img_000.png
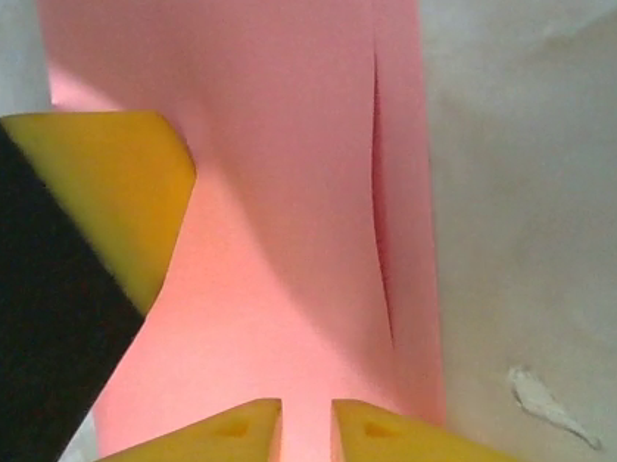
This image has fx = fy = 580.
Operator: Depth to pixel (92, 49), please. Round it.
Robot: 16cm
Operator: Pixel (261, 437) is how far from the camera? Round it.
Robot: 8cm
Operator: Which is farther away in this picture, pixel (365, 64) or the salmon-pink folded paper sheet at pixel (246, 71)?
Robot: the salmon-pink folded paper sheet at pixel (246, 71)
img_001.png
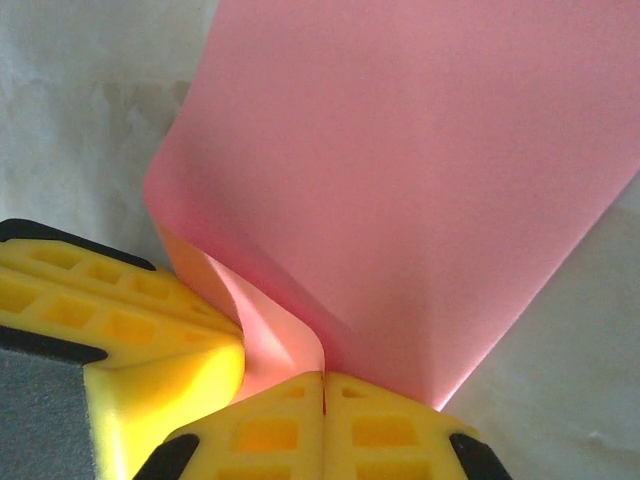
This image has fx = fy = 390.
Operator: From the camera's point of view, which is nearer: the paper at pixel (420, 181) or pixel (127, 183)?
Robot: the paper at pixel (420, 181)
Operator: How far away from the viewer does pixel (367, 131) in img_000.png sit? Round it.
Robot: 9cm
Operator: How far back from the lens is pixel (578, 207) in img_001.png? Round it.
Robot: 6cm
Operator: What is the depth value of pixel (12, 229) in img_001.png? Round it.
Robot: 10cm
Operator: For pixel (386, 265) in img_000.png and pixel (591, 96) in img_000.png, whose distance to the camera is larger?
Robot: pixel (386, 265) in img_000.png
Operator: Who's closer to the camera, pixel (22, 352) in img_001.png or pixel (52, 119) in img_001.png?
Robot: pixel (22, 352) in img_001.png
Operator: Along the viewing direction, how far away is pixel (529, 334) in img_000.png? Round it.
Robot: 8cm
